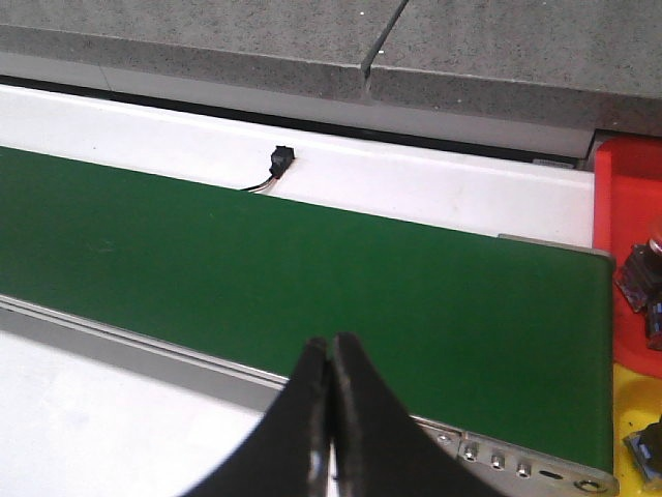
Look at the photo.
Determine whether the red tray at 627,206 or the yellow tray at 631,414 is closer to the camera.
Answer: yellow tray
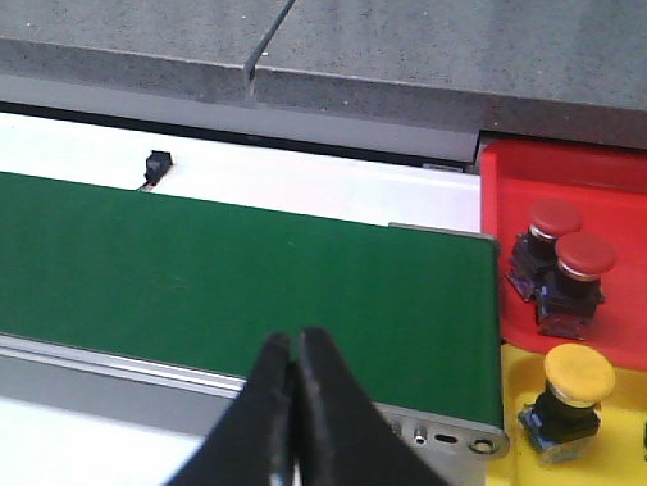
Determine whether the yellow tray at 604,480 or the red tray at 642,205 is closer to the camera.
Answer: yellow tray
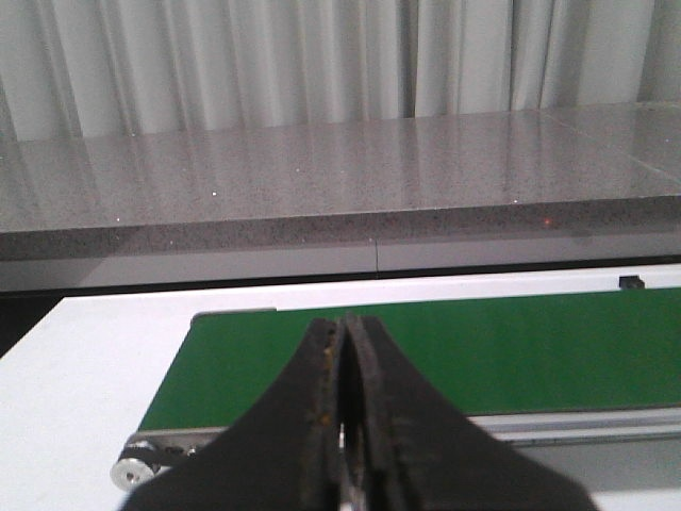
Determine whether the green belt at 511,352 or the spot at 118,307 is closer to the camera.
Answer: green belt at 511,352
